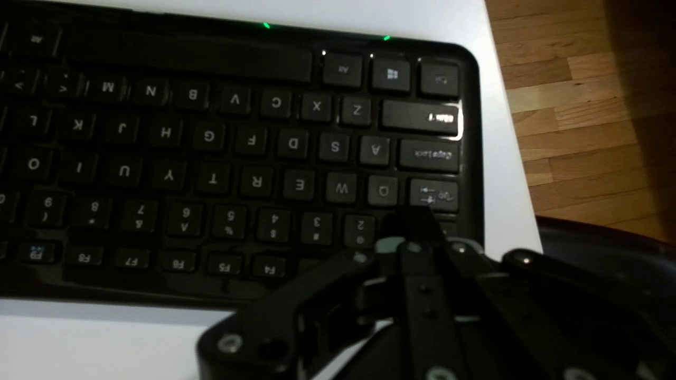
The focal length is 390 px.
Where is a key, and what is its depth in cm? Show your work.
Pixel: (139, 210)
Edges: (122, 214), (155, 217)
Apparent size = sqrt((155 - 122)^2 + (217 - 214)^2) = 33 px
Physical size ≈ 1.4 cm
Distance from the camera = focal length * physical size / apparent size = 390 * 1.4 / 33 = 16.5 cm
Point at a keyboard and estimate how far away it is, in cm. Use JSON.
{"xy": [219, 143], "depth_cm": 17.4}
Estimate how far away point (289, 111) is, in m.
0.18
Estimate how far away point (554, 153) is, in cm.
95.9
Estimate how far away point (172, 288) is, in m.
0.16
